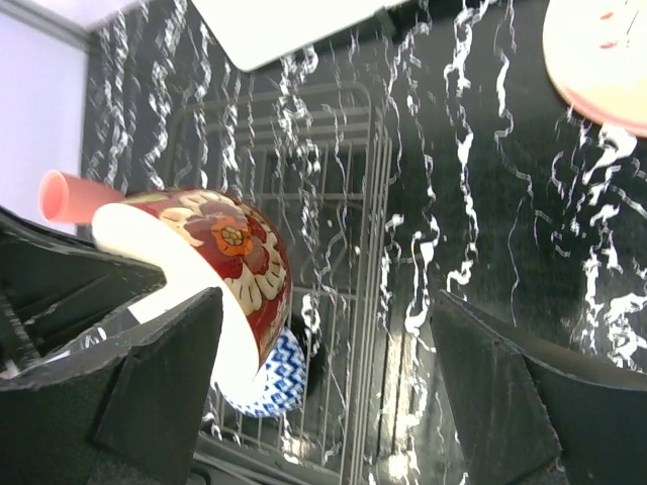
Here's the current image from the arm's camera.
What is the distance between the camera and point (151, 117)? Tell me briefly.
Point (151, 117) appears at a camera distance of 65.7 centimeters.

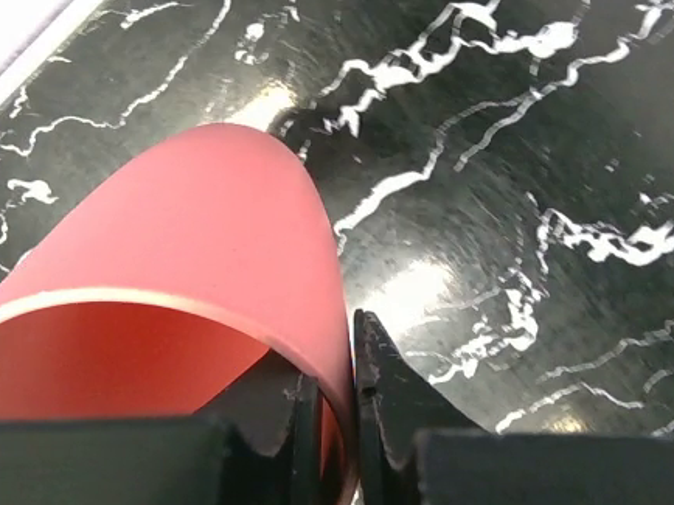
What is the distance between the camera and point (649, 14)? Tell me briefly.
Point (649, 14) appears at a camera distance of 25.5 centimeters.

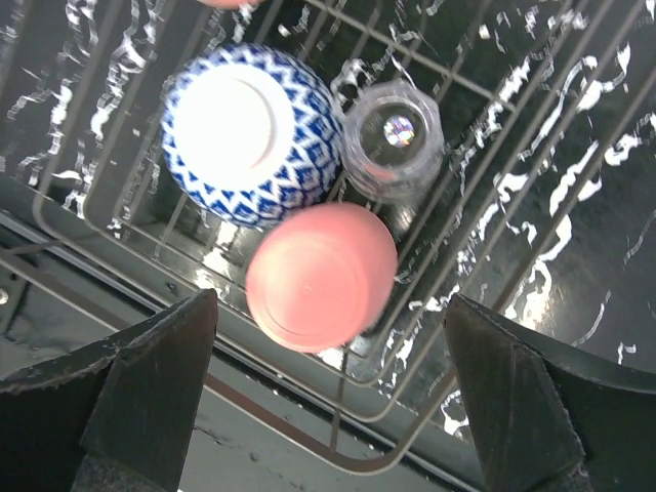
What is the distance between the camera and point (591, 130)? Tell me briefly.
Point (591, 130) appears at a camera distance of 26.5 centimeters.

